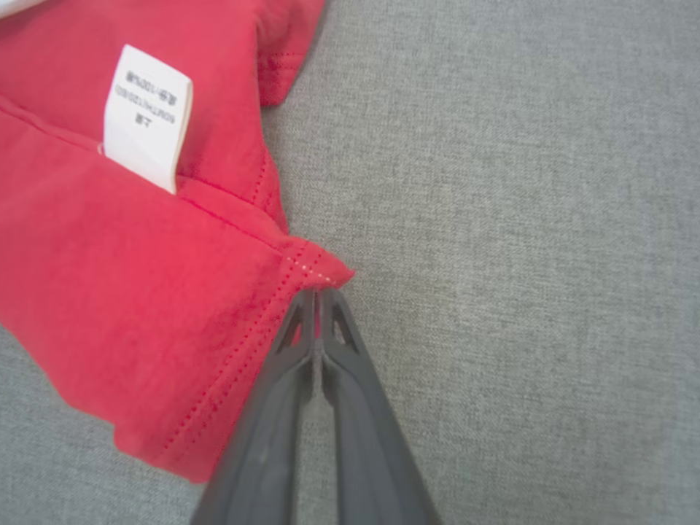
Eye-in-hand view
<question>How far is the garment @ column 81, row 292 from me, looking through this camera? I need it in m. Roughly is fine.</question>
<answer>0.11 metres</answer>
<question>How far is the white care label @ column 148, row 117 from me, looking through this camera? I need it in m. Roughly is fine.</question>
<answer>0.10 metres</answer>
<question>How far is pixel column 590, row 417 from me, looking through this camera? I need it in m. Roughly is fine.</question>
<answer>0.11 metres</answer>
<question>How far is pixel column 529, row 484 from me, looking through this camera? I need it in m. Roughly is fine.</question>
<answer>0.10 metres</answer>
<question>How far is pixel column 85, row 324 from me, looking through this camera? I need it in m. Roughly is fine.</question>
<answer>0.11 metres</answer>
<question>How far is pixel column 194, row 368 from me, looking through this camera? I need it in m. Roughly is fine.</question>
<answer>0.11 metres</answer>
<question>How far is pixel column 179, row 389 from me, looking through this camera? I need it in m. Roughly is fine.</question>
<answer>0.10 metres</answer>
